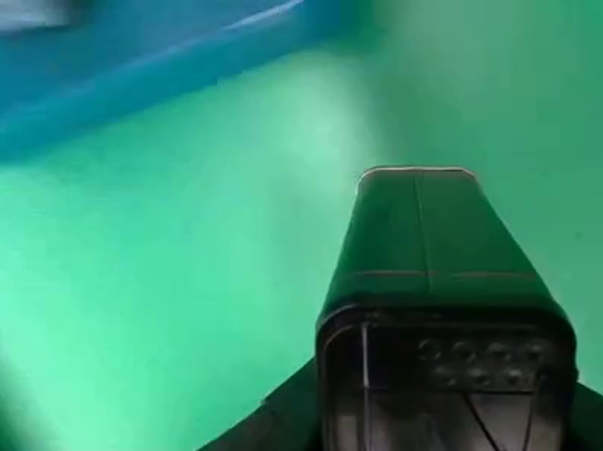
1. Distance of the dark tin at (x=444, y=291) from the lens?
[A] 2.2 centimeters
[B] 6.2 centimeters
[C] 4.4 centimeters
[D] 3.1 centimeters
B
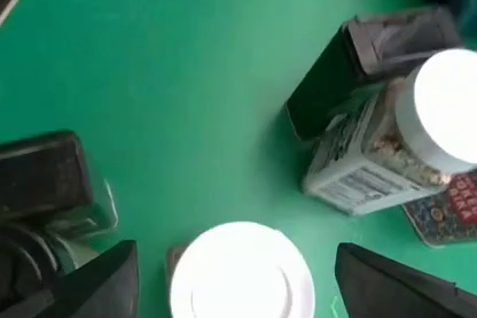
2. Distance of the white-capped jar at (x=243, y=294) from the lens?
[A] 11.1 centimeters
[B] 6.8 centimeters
A
